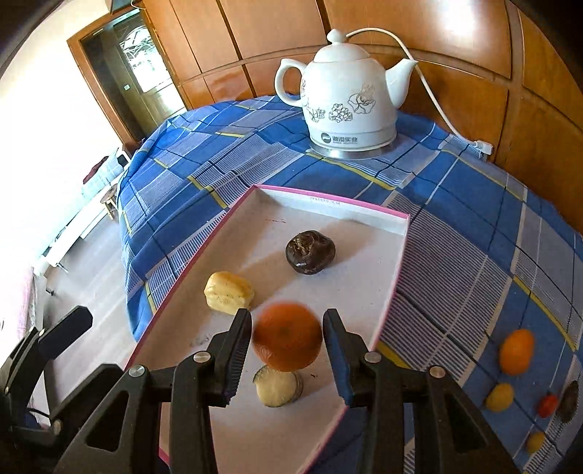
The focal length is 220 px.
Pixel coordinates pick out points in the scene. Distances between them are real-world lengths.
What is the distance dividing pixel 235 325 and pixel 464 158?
39.1cm

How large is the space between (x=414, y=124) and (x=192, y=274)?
0.450 meters

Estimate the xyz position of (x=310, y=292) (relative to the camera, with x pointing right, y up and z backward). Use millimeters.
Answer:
(21, -33, -198)

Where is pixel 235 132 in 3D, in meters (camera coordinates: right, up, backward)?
(-0.125, 0.292, -0.470)

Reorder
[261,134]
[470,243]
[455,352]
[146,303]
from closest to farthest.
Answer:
[455,352] → [470,243] → [146,303] → [261,134]

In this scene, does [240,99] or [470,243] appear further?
[240,99]

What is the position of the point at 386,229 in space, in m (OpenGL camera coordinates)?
(0.099, 0.025, -0.209)

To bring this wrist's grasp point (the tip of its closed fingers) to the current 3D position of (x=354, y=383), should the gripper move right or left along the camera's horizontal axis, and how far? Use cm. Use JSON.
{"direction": "right", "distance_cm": 2.3}

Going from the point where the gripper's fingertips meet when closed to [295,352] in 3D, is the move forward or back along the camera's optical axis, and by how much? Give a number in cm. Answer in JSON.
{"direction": "back", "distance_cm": 3.7}

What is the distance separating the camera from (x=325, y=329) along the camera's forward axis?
106 mm

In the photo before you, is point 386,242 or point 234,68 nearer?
point 386,242

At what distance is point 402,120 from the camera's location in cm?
33.8

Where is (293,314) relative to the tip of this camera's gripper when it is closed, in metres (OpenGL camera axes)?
(0.002, 0.010, 0.030)

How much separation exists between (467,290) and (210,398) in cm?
22.1

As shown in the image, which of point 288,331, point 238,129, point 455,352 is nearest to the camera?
point 288,331

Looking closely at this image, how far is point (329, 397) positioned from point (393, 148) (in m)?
0.341

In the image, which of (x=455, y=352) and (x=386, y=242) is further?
(x=386, y=242)

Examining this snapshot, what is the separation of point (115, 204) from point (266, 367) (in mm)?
2029

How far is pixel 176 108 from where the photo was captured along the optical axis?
10.247ft

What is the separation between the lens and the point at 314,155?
1.075ft

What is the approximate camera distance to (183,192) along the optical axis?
34.8 centimetres

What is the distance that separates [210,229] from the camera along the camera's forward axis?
0.288 metres

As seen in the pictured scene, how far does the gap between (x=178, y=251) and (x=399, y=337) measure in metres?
0.278

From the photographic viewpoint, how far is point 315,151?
13.17 inches

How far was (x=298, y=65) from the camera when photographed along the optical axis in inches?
10.01

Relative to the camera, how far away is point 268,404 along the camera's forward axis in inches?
5.08

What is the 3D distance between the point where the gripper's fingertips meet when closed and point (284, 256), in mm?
103
